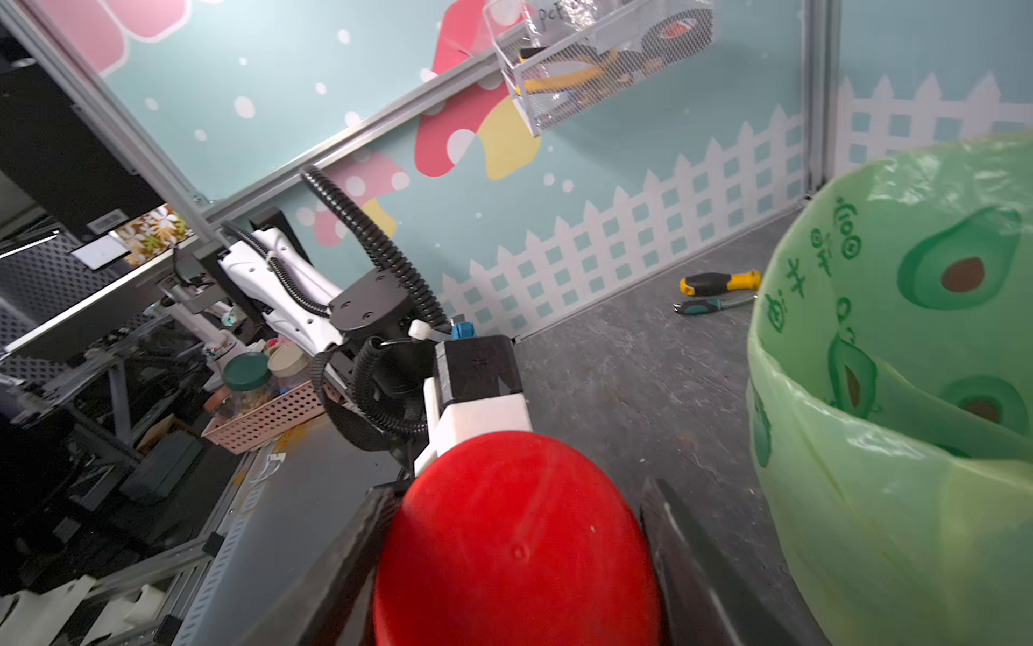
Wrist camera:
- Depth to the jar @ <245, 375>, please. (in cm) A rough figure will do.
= 71
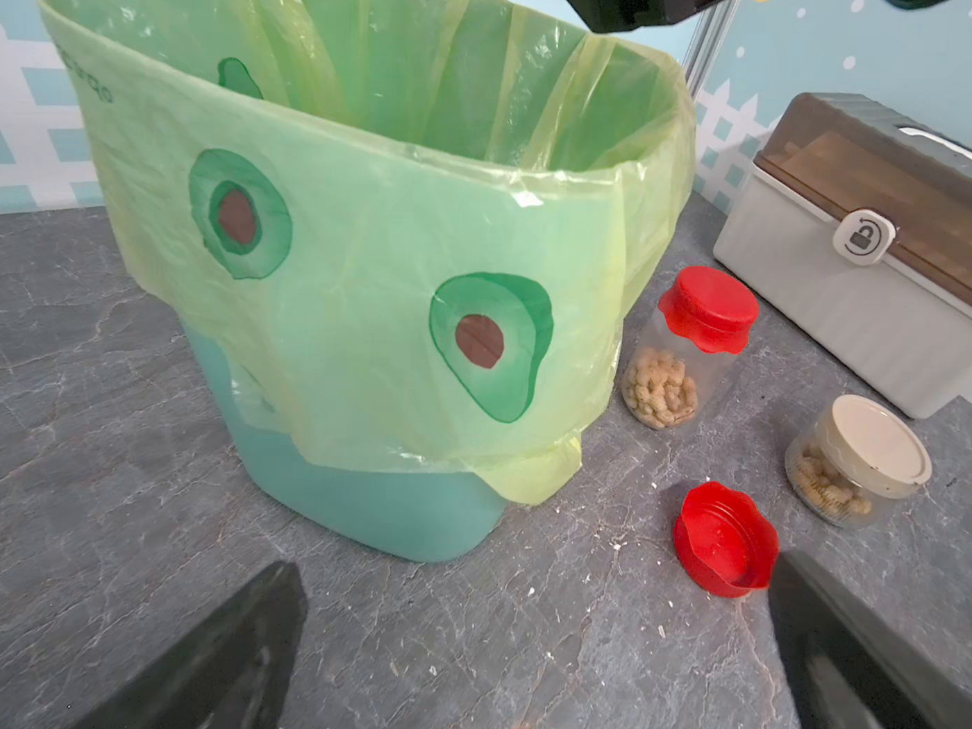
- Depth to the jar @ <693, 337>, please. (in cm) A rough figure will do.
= 35
